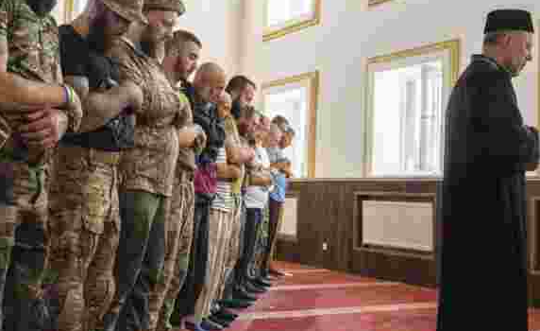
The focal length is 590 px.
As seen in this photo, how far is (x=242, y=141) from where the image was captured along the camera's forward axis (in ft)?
15.1

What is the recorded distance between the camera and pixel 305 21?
920cm

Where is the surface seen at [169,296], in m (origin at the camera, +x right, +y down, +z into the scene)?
(-0.55, 0.72, 3.24)

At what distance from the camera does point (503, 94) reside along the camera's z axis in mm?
2315

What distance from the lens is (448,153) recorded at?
2.43 metres

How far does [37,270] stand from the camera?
174 centimetres

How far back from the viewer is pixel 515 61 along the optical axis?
2.43m

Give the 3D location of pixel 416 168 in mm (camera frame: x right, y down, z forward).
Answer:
(1844, 46, 7420)

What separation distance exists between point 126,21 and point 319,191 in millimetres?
6415

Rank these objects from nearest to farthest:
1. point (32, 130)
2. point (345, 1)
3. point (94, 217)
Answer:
point (32, 130) < point (94, 217) < point (345, 1)

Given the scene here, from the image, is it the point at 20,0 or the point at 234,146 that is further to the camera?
the point at 234,146

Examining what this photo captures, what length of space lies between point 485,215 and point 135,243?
1.38 metres

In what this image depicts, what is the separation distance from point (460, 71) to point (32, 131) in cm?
567

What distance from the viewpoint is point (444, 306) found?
233 centimetres

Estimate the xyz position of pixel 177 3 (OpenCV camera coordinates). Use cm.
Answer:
(-41, -72, 271)

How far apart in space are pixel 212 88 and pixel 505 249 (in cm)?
180

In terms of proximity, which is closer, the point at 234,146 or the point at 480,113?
the point at 480,113

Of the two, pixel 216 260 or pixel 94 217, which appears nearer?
pixel 94 217

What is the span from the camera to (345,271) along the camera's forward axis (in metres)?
7.78

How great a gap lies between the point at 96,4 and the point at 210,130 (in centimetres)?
147

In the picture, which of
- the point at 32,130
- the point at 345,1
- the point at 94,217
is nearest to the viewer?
the point at 32,130

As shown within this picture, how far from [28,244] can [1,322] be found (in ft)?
0.74

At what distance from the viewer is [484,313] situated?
2.21 metres
